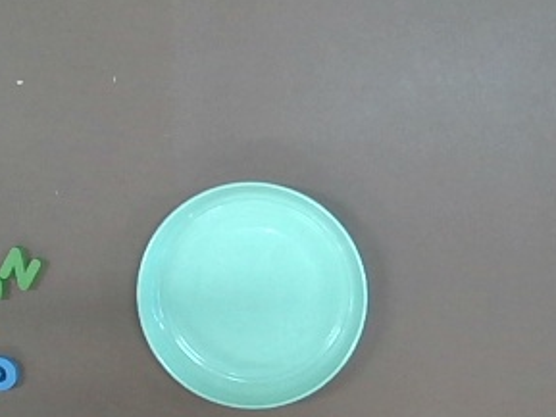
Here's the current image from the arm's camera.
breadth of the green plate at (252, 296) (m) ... 0.20
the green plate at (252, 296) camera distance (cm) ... 66
